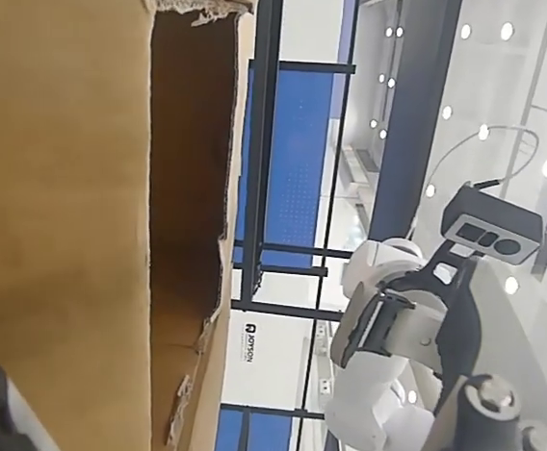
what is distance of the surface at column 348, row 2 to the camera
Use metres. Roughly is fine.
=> Approximately 2.94 m
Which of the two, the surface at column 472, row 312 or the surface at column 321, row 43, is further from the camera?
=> The surface at column 321, row 43
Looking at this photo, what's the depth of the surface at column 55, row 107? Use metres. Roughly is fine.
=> Approximately 0.10 m
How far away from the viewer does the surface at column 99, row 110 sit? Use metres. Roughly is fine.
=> Approximately 0.10 m
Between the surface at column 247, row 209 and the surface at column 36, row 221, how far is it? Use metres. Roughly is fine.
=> Approximately 0.90 m
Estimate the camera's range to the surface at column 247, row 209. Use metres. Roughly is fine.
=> Approximately 1.01 m
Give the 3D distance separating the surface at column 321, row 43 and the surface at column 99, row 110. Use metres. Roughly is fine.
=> Approximately 3.16 m
